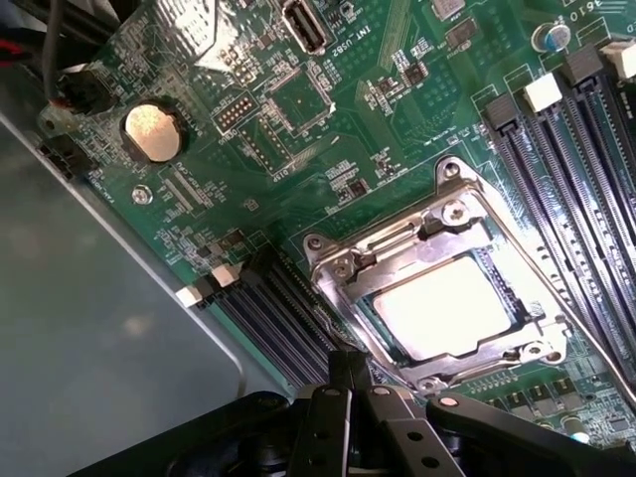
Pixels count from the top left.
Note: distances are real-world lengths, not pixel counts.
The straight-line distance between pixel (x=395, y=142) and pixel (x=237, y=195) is 61 millimeters.
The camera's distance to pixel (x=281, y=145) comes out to 135 millimeters.
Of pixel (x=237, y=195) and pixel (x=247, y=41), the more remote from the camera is pixel (x=237, y=195).
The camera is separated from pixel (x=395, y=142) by 129 millimeters.
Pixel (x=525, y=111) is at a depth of 114 millimeters.
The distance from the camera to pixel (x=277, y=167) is 140 millimeters.
